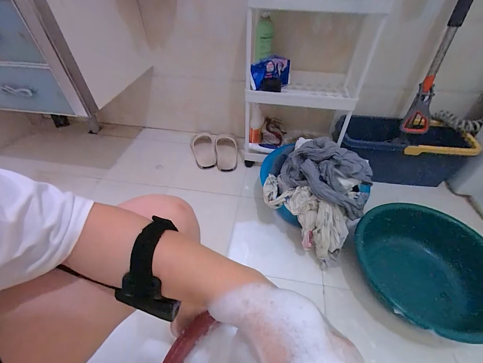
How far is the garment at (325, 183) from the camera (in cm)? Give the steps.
Endpoints: (284, 160), (369, 196)
True size ~ 27.2 cm
Apparent size = sqrt((369 - 284)**2 + (196 - 160)**2) = 92 px
Focal length ~ 240 px
Distance = focal length * true size / apparent size = 240 * 27.2 / 92 = 71.0 cm
